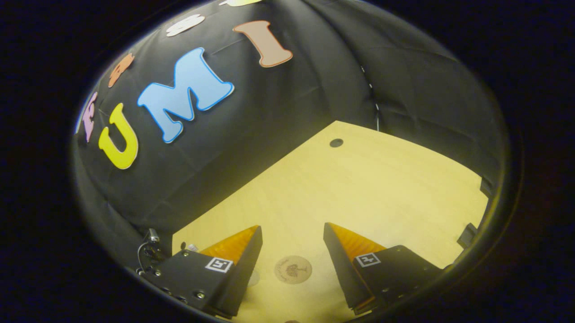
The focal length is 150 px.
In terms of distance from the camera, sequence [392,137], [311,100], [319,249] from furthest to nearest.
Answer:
[311,100]
[392,137]
[319,249]

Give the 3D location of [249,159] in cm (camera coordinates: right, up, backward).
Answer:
(-14.4, 7.7, -61.9)

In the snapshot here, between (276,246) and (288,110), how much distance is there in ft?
1.816

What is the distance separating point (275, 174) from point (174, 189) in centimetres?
49.7

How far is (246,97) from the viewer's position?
45.1 cm

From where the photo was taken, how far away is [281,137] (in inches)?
24.22

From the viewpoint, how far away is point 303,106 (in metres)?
0.565

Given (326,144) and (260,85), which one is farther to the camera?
(326,144)

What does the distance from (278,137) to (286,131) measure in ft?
0.148

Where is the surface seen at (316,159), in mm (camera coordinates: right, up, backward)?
(123, 68, -542)

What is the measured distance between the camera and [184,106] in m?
0.380

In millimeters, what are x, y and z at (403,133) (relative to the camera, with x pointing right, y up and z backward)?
(566, 229, -503)

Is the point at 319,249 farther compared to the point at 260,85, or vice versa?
the point at 260,85

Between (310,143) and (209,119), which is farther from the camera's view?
(310,143)

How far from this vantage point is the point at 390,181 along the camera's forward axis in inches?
12.19

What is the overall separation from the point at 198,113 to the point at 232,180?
1.205ft

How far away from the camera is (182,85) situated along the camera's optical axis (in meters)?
0.316

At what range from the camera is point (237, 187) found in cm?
68.5

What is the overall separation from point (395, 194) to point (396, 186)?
2.9cm

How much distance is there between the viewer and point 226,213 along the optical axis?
23.80 inches

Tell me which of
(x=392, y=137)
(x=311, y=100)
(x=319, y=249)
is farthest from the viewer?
(x=311, y=100)

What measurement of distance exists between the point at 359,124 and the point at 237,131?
603 millimetres

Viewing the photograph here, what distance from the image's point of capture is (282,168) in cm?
62.0
